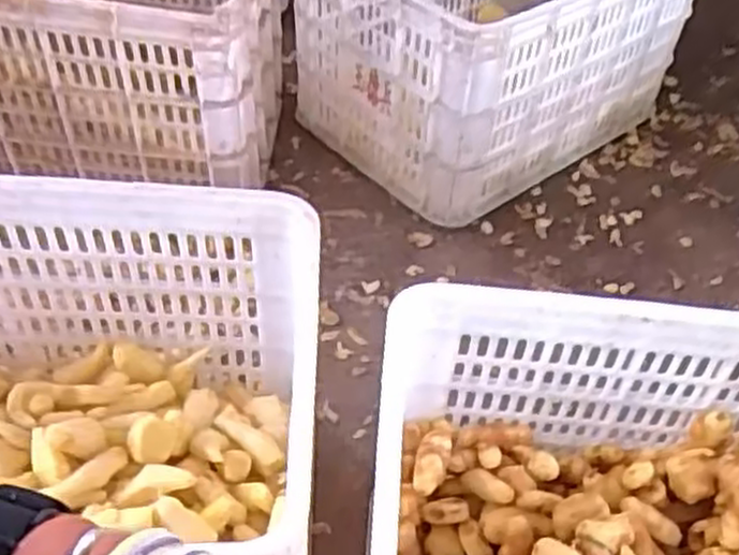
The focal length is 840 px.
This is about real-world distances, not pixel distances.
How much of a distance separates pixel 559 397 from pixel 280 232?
0.293 m

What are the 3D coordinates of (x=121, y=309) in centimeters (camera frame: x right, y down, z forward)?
(-23.7, 3.6, 83.6)

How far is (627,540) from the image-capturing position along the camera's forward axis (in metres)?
0.654

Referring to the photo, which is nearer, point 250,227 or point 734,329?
point 734,329

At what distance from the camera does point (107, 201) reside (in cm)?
74.5

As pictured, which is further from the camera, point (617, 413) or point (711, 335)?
point (617, 413)

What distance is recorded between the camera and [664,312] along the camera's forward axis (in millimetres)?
684

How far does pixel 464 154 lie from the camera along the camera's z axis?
3.518 feet

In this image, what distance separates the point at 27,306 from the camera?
2.712 ft

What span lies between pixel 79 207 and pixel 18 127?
1.151ft

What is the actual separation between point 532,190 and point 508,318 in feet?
1.872

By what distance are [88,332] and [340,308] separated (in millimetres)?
313

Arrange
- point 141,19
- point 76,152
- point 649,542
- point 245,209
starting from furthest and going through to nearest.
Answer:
point 76,152, point 141,19, point 245,209, point 649,542

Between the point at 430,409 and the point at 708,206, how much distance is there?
0.689 meters

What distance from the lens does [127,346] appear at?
0.854 meters

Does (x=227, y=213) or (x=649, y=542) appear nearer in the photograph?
(x=649, y=542)

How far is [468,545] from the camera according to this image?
2.362 ft

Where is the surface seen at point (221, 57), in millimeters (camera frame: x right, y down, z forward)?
(-157, -230, 976)

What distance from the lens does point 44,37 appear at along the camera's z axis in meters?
0.959

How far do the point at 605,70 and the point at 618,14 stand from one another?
8.6 cm

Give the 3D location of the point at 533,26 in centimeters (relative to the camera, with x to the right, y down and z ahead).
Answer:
(19.4, -28.4, 102.3)

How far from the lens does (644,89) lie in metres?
1.329

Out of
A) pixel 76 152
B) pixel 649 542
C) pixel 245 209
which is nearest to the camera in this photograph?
pixel 649 542
